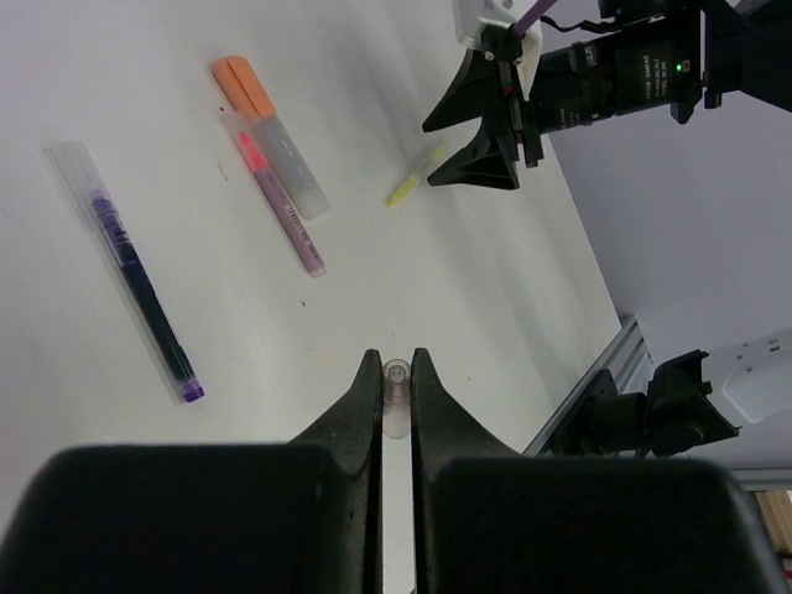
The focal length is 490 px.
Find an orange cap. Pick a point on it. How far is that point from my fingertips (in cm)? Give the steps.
Where the fingertips would meet: at (397, 360), depth ≈ 14.9 cm
Orange cap: at (235, 74), depth ≈ 31.0 cm
Ahead = object depth - fingertip depth = 31.0 - 14.9 = 16.1 cm
Right of the fingertips ≈ -10.6 cm
Down from the fingertips ≈ -16.3 cm
Distance = √(ahead² + right² + down²) = √(16.1² + (-10.6)² + (-16.3)²) = 25.2 cm
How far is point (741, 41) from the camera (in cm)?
28.7
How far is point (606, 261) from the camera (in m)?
0.803
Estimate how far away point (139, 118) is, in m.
0.270
